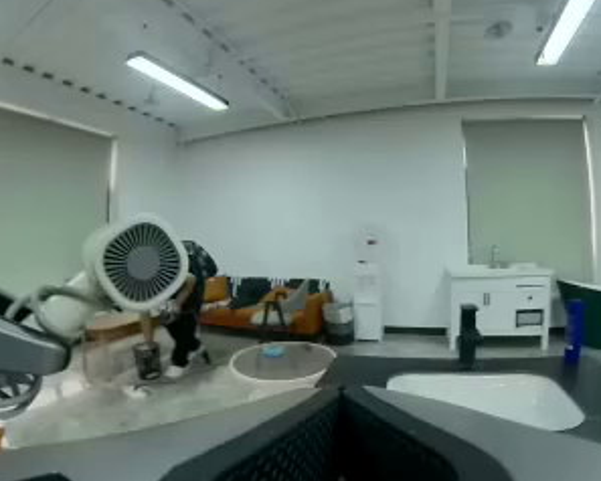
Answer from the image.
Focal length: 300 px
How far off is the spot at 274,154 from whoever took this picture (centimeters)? ~383.5 centimeters
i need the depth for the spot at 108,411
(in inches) ~69.4 inches
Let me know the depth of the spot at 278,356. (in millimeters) ~1753 millimeters
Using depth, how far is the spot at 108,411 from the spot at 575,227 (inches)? ~178.8 inches
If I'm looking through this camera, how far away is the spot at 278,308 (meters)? ~2.455 meters
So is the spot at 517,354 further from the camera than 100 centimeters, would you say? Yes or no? Yes
